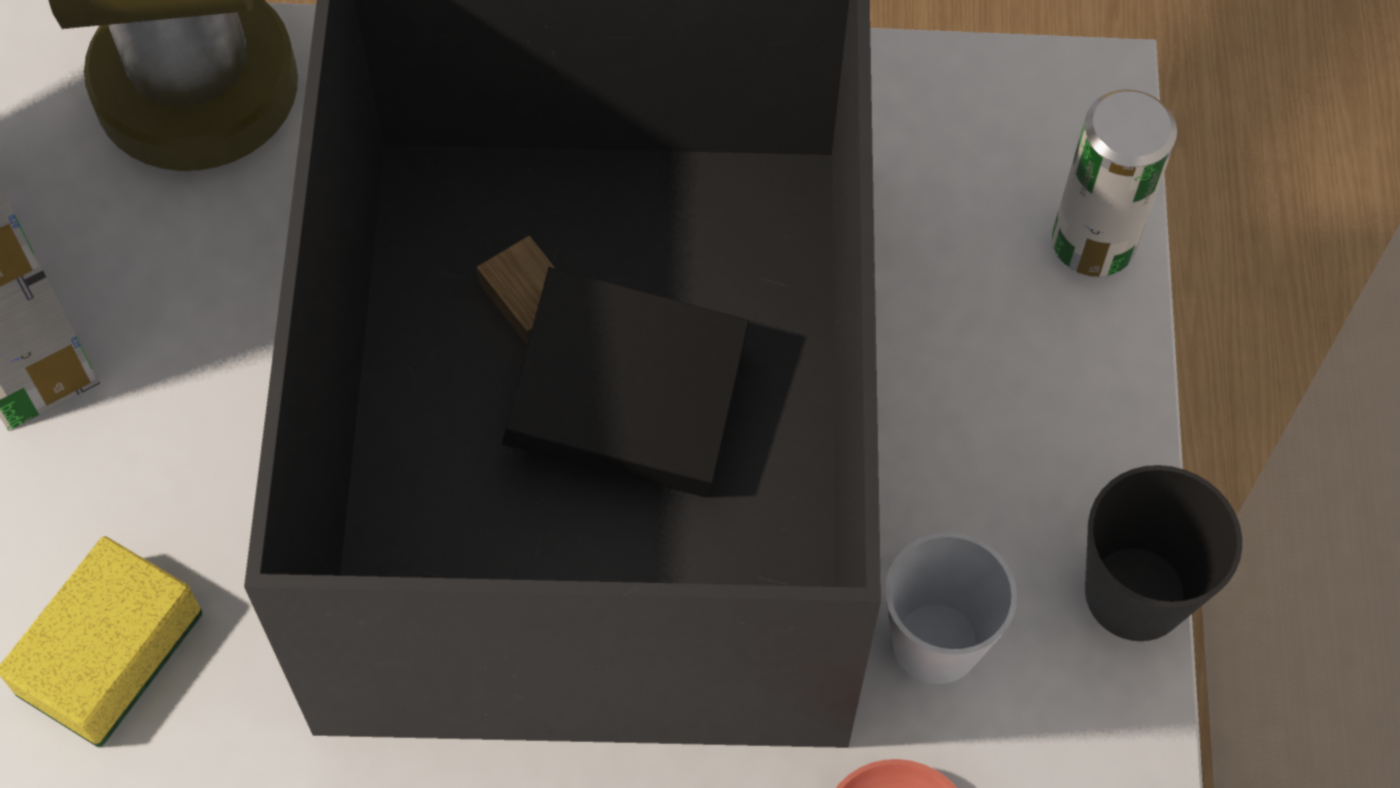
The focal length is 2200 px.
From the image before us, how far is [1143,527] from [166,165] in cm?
64.6

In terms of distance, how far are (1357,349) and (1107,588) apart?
0.653 m

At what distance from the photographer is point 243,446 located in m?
1.311

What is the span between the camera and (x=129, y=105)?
138.0 cm

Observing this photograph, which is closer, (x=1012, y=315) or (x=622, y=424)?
(x=622, y=424)

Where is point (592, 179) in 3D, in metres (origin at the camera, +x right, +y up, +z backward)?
(-0.068, 0.136, -1.396)

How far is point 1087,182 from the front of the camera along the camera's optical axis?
128.7 centimetres

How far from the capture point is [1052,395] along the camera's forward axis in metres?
1.331

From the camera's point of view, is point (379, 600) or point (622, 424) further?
point (622, 424)

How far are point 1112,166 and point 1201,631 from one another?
1113mm

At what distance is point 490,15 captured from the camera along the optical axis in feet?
4.208

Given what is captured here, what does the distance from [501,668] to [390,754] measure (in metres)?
0.136

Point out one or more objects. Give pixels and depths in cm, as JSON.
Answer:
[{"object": "cup", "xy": [1157, 550], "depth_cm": 127.7}, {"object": "can", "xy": [1113, 182], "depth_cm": 127.1}]

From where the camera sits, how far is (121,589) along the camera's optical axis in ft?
4.018

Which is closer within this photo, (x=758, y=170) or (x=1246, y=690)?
(x=758, y=170)

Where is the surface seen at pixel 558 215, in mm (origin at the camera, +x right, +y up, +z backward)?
(-89, 112, -1383)

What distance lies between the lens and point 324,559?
3.987 ft

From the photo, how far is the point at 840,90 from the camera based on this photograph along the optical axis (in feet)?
4.355
